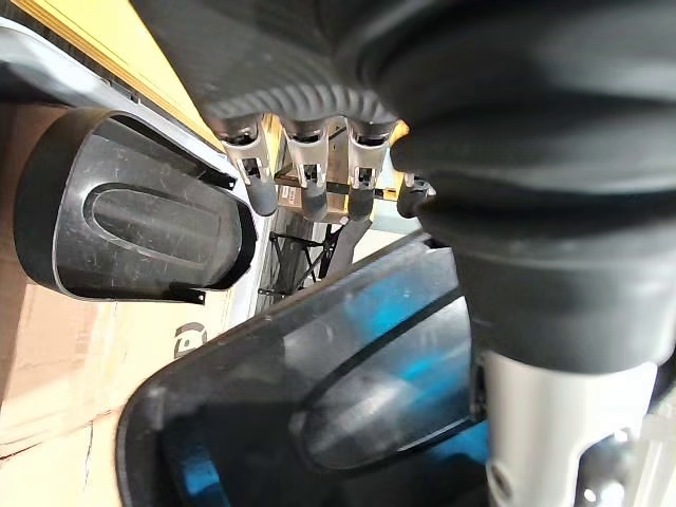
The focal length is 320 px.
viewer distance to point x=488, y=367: 0.066 metres.
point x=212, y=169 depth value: 0.361 metres.
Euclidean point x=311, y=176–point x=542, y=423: 0.134 metres.
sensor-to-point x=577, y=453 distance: 0.057 metres.
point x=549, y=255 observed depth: 0.048 metres.
